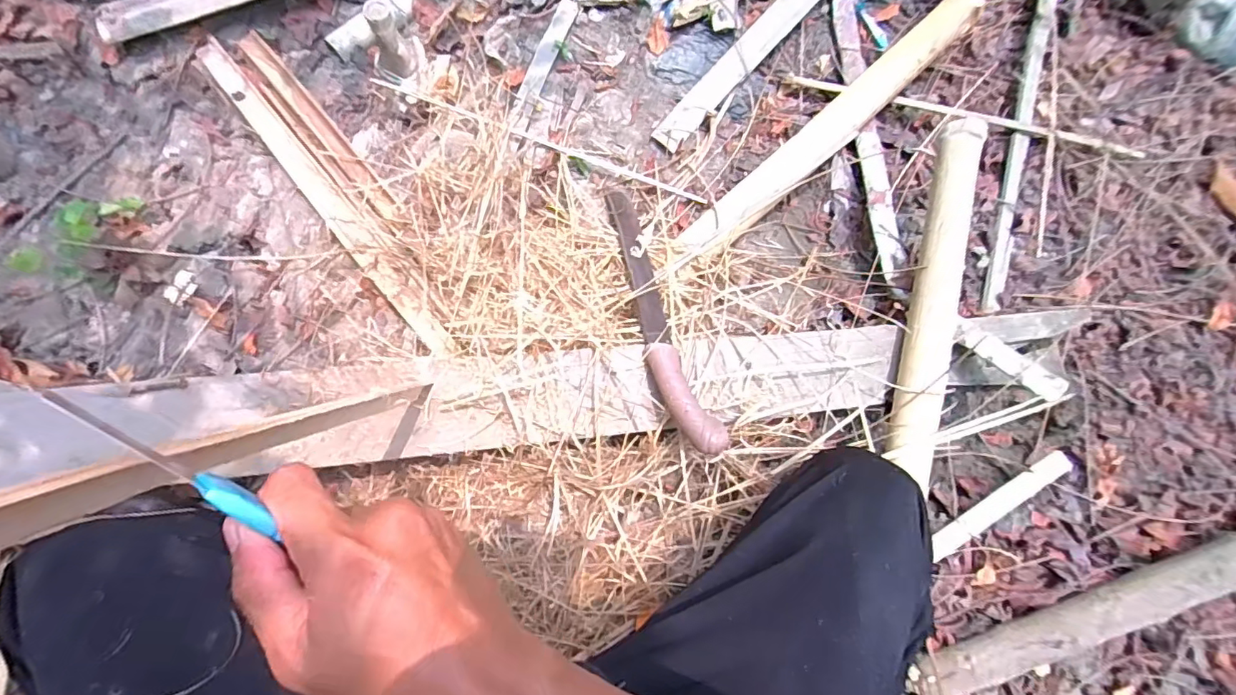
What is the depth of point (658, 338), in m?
0.612
